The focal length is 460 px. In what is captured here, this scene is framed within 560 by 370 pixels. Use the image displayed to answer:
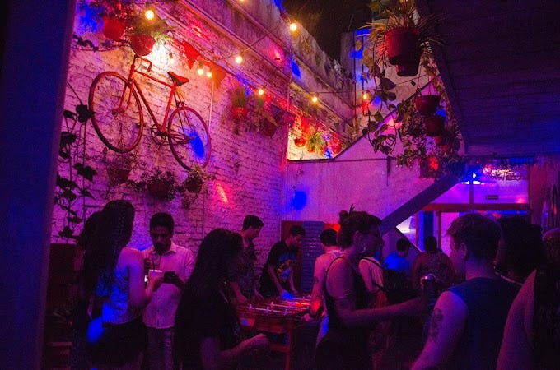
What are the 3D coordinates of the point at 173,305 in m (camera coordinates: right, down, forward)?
(-0.96, 1.09, 4.14)

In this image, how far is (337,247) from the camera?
573 centimetres

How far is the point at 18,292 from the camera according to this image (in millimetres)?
1278

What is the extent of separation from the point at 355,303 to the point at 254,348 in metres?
0.68

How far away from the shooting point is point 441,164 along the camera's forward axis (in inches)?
282

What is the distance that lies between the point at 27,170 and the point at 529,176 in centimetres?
1374

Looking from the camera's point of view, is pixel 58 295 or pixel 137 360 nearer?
pixel 137 360

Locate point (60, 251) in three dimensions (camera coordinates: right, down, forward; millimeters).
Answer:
(-2219, 670, 4652)

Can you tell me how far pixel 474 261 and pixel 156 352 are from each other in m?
3.15

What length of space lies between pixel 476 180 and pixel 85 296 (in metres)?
10.1

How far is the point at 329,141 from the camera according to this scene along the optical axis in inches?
492

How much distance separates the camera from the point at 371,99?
14.8 feet

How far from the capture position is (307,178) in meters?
9.56

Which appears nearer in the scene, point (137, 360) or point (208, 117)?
point (137, 360)

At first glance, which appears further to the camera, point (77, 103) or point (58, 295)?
point (77, 103)

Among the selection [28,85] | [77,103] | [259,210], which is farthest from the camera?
[259,210]

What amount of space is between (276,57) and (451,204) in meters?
7.24

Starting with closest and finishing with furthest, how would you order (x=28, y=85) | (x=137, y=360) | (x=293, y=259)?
(x=28, y=85) → (x=137, y=360) → (x=293, y=259)

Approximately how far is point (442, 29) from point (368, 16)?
1147 centimetres

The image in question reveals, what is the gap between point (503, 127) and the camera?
17.2 ft

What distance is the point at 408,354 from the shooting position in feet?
23.0

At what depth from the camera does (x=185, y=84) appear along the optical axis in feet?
24.0

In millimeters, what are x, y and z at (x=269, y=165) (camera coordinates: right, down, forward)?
(-211, -396, 9414)
